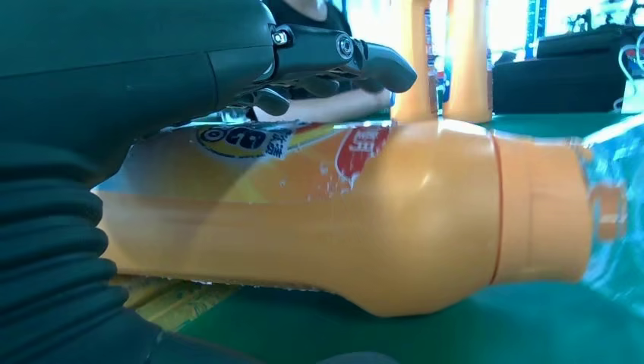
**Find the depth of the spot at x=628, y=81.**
49.8cm

